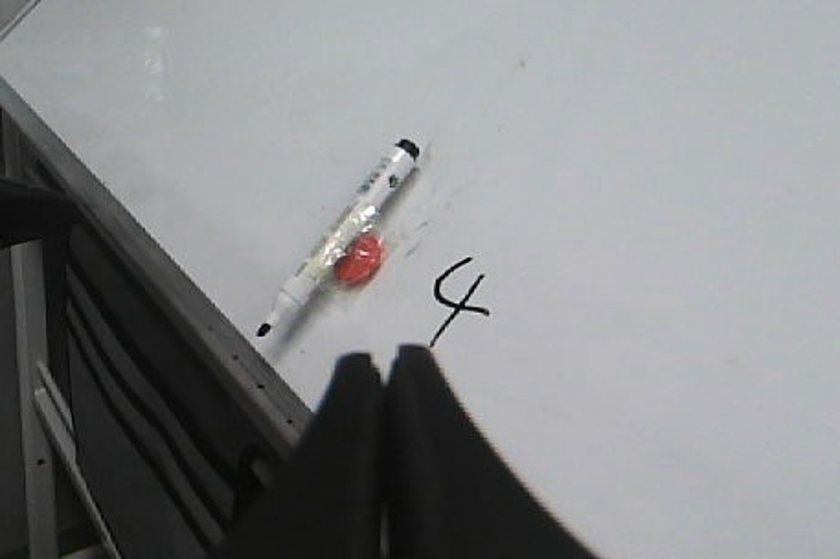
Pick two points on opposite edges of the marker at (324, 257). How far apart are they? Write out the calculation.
Physical size ~ 13.1 cm
Edges: (264, 336), (413, 144)
Apparent size = sqrt((413 - 264)**2 + (336 - 144)**2) = 243 px
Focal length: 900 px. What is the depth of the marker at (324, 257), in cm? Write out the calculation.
Distance from the camera = focal length * physical size / apparent size = 900 * 13.1 / 243 = 48.5 cm
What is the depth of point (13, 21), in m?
0.97
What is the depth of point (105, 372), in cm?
73.0
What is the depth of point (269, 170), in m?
0.57
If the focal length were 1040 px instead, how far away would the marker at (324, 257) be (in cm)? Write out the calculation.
Distance from the camera = focal length * physical size / apparent size = 1040 * 13.1 / 243 = 56.1 cm
